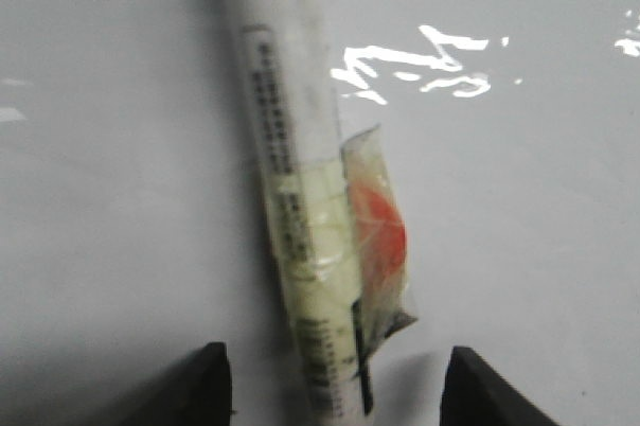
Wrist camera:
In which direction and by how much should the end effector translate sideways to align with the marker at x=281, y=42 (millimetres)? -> 9 millimetres to the left.
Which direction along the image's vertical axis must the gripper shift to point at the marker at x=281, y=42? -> Up.
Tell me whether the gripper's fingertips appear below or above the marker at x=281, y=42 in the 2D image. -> Below.
